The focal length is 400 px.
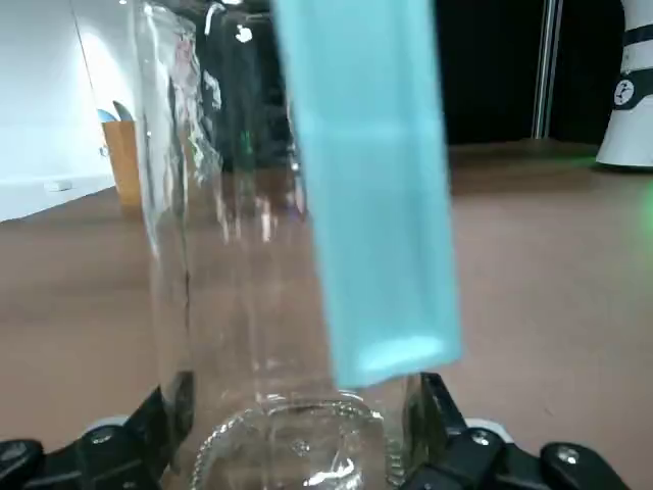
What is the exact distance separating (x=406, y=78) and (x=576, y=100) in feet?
4.13

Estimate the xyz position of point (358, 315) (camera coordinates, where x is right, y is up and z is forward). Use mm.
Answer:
(8, -18, 107)

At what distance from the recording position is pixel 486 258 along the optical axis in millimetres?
323

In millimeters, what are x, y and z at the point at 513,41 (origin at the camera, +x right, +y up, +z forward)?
(558, 630, 1180)

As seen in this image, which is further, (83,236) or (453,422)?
(83,236)

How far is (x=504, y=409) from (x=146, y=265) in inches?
12.34

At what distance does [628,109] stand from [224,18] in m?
0.64

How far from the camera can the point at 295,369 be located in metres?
0.19

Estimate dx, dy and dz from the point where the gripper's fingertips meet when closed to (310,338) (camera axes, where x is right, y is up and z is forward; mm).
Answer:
(-1, 4, 56)

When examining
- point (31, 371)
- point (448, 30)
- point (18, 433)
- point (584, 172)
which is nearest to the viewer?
point (18, 433)

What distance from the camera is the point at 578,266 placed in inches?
11.59

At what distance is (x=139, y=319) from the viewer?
0.849 feet

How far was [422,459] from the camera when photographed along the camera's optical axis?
13.2 cm

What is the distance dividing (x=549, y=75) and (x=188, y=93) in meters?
1.30

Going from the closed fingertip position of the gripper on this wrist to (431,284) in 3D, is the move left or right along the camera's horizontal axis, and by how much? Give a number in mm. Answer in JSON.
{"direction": "right", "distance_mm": 37}

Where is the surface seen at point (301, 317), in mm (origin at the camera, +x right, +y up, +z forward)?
(-15, -38, 226)

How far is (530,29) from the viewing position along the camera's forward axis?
46.10 inches

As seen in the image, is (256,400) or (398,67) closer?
(398,67)

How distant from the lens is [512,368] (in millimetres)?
186

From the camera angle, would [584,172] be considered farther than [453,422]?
Yes

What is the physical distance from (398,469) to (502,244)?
26.4 centimetres

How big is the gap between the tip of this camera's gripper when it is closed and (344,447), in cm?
2.9

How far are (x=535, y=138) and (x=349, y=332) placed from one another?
4.549 feet

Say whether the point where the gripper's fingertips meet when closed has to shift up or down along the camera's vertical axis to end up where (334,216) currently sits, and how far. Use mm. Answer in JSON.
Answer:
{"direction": "up", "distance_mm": 59}

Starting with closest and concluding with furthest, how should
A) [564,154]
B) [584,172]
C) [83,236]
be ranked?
[83,236]
[584,172]
[564,154]

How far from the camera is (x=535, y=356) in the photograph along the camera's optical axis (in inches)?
7.63

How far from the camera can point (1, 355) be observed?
22.8cm
